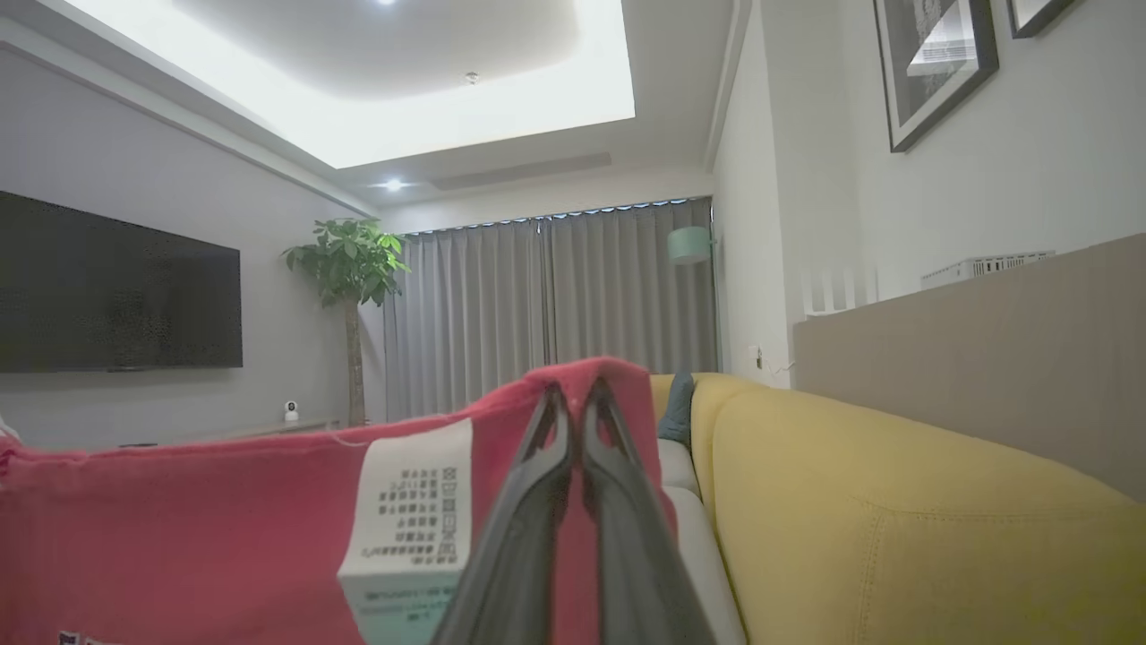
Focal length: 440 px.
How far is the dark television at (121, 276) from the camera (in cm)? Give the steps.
Actual size ≈ 72.7 cm
Edge pixels: (121, 221), (121, 371)
Size in pixels = 371 - 221 = 150 px
Depth = focal length * actual size / size in pixels = 440 * 72.7 / 150 = 213.3 cm
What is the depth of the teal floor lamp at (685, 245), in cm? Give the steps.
Actual size ≈ 30.6 cm
Edge pixels: (668, 247), (712, 243)
Size in pixels = sqrt((712 - 668)^2 + (247 - 243)^2) = 44 px
Depth = focal length * actual size / size in pixels = 440 * 30.6 / 44 = 306.0 cm
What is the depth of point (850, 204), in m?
1.615
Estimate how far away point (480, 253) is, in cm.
404.9
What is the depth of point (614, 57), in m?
2.525
